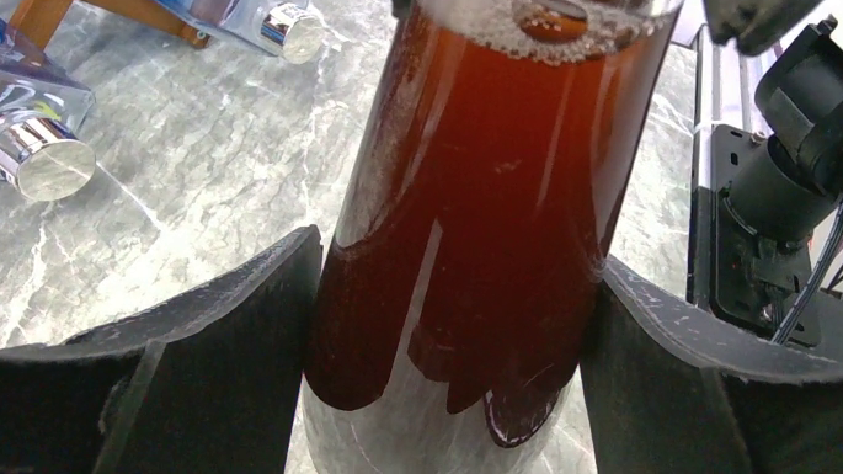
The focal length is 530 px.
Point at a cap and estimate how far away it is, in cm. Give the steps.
Location: (43, 160)
Endpoints: (17, 187), (68, 129)
Span in the image = √((68 − 17)² + (187 − 129)²) = 77 px
Physical span ≈ 3.3 cm
Depth = focal length × physical span / span in the image = 530 × 3.3 / 77 = 22.7 cm
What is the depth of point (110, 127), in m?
0.359
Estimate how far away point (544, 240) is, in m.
0.093
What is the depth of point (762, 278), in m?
0.356
